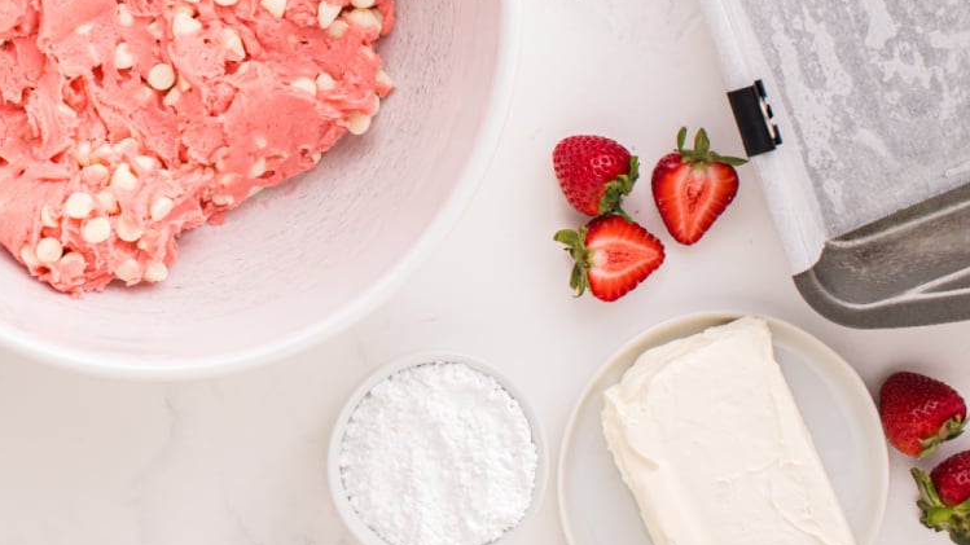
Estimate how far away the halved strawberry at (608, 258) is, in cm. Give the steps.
Opposite edges: (569, 282), (664, 248)
Physical span ≈ 4.1 cm
Span in the image = √((664 − 569)² + (282 − 248)²) = 101 px
Focal length ≈ 2190 px
Distance = focal length × physical span / span in the image = 2190 × 4.1 / 101 = 88.9 cm
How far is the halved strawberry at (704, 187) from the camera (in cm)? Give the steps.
Opposite edges: (740, 157), (676, 242)
Physical span ≈ 4.3 cm
Span in the image = √((740 − 676)² + (242 − 157)²) = 106 px
Distance = focal length × physical span / span in the image = 2190 × 4.3 / 106 = 88.8 cm
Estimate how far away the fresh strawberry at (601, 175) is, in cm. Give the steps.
Opposite edges: (554, 172), (639, 173)
Physical span ≈ 3.5 cm
Span in the image = √((639 − 554)² + (173 − 172)²) = 85 px
Distance = focal length × physical span / span in the image = 2190 × 3.5 / 85 = 90.2 cm
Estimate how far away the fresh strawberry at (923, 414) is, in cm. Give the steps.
Opposite edges: (879, 414), (969, 414)
Physical span ≈ 3.7 cm
Span in the image = 969 − 879 = 90 px
Distance = focal length × physical span / span in the image = 2190 × 3.7 / 90 = 90.0 cm
